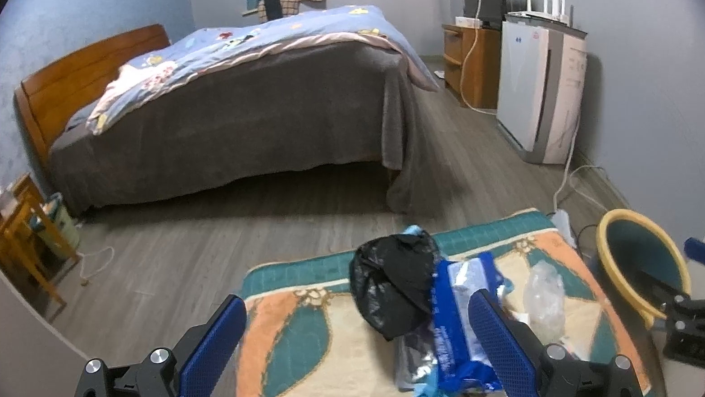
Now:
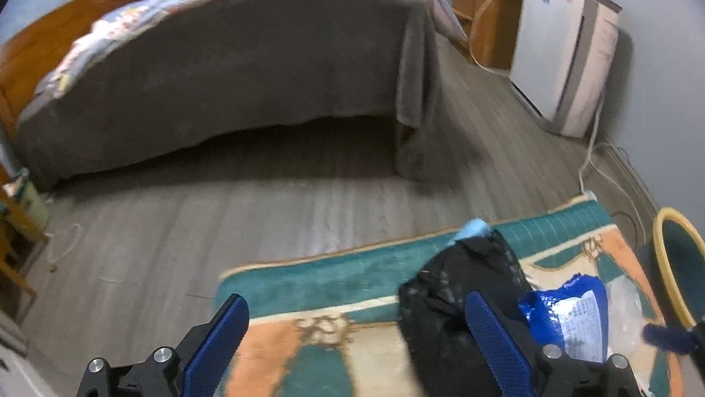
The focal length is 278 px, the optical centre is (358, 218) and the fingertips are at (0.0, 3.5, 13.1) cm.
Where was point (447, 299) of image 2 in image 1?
[373, 260]
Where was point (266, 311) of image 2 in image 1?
[275, 286]
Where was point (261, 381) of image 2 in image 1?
[268, 329]
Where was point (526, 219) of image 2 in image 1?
[464, 228]
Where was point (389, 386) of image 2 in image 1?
[352, 333]
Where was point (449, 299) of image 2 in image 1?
[375, 260]
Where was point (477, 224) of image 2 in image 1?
[412, 228]
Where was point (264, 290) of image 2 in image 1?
[274, 275]
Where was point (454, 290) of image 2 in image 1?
[379, 255]
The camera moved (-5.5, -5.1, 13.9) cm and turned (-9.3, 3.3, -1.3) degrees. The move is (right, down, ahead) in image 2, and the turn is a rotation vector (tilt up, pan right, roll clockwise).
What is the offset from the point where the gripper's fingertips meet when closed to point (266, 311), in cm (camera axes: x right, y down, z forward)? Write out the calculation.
Match in image 1: (275, 286)
Lens distortion: small
Without the rotation = (275, 286) rotated by (9.3, -3.3, 1.3) degrees = (259, 238)
Disparity in y = 238 - 311 = -73 px
Pixels from centre = 238 - 218 = 20 px
Depth = (focal length * move down - pixels from centre * move ahead) / disparity = (278 * (-5.1) - 20 * 13.9) / (-73) = (-1417.8 - 278) / (-73) = -1695.8 / (-73) = 23.2 cm
Right of the camera ≈ -8.4 cm
Down from the camera ≈ 8.4 cm
From the fingertips = (right, down, depth) - fingertips = (-8.4, 8.4, 23.2) - (0.0, 3.5, 13.1) = (-8.4, 4.9, 10.1) cm
Between the fingers? no
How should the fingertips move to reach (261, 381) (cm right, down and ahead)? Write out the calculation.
Match in image 1: (268, 329)
Lens distortion: too large to triangulate
Estimated depth ≈ 19.5 cm
Right of the camera ≈ -8.3 cm
Down from the camera ≈ 13.8 cm
From the fingertips = (right, down, depth) - fingertips = (-8.3, 13.8, 19.5) - (0.0, 3.5, 13.1) = (-8.3, 10.3, 6.4) cm
Between the fingers? no
